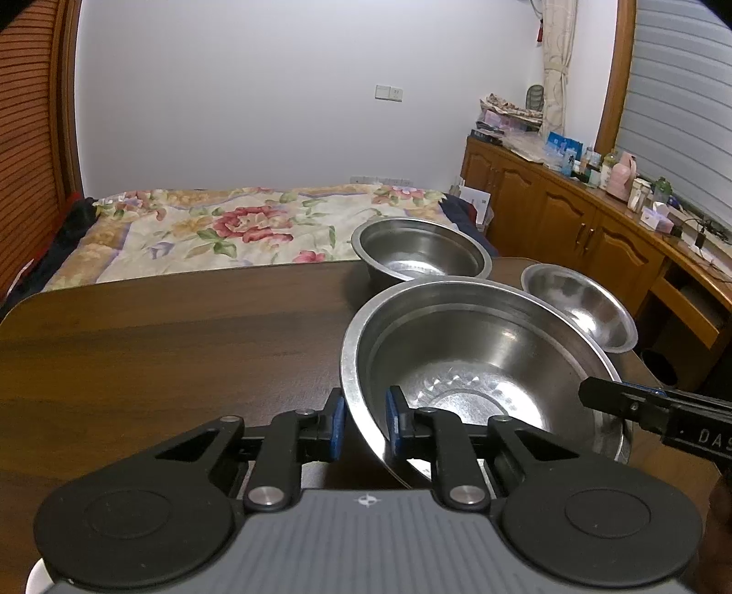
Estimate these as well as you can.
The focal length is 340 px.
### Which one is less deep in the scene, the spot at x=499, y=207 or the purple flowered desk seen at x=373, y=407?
Can't see any purple flowered desk

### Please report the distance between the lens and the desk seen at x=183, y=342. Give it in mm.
Approx. 237 millimetres

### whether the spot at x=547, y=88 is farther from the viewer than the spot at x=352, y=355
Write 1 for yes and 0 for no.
1

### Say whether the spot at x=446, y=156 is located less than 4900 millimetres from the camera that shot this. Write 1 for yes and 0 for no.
1

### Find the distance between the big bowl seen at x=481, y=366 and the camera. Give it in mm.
Approx. 226 millimetres

